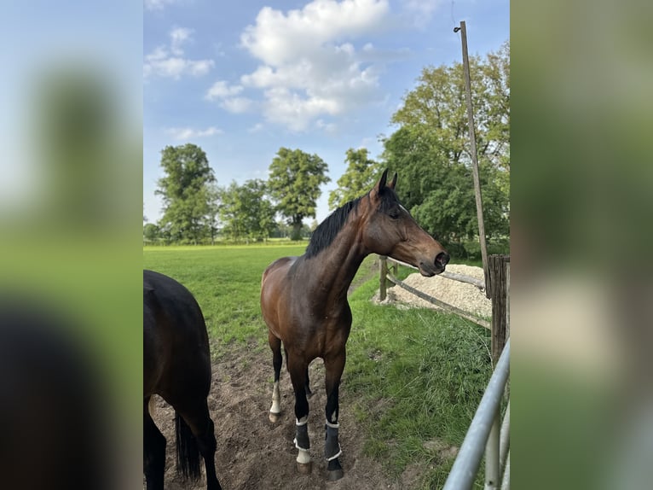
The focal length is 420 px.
How far does the camera sit from the metal pole at (475,154)?
Answer:
4.44 m
need distance the brown horse at (325,298) to the metal pole at (475,154)
Answer:
2.60 m
How wide is the metal pole at (475,154) where the fingers would close on it?
Answer:
0.06 m
How far does the brown horse at (325,298) lie from the point of view of this shot?
Answer:
2.86 m
